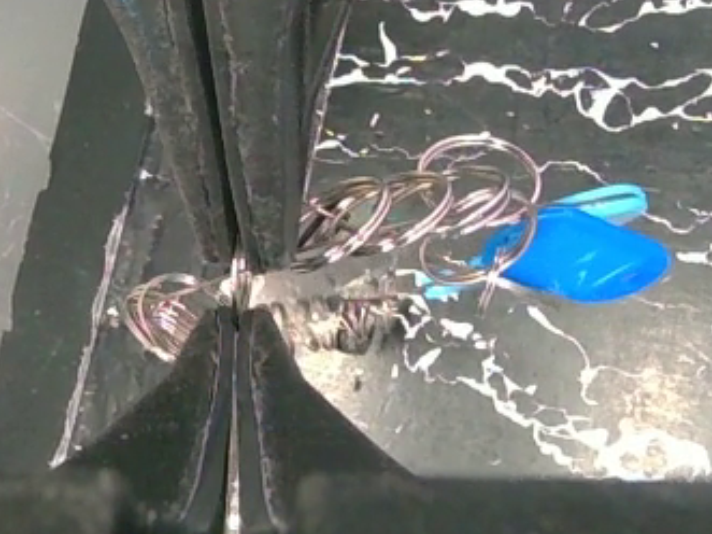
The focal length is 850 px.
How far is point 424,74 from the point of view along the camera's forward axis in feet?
1.388

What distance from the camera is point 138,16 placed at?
10.5cm

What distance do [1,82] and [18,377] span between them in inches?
6.77

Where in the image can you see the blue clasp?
(568, 257)

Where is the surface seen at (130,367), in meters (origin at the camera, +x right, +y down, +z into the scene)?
(-0.120, 0.053, 0.441)

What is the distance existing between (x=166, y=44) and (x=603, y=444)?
334mm

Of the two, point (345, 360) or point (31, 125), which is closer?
point (345, 360)

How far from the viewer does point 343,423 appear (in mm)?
95

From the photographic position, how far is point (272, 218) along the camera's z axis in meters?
0.124

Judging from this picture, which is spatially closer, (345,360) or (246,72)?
(246,72)

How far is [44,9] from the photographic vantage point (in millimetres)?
468

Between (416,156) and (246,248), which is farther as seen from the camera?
(416,156)

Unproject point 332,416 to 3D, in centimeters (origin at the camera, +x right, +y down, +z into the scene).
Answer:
(-0.3, 1.7, 9.7)

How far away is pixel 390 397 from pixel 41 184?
0.225 m

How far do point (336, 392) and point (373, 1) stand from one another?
199 mm

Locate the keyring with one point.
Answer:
(386, 237)

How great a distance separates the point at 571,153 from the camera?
1.337 feet

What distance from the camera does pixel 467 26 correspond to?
16.57 inches

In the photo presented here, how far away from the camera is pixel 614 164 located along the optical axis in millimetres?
404
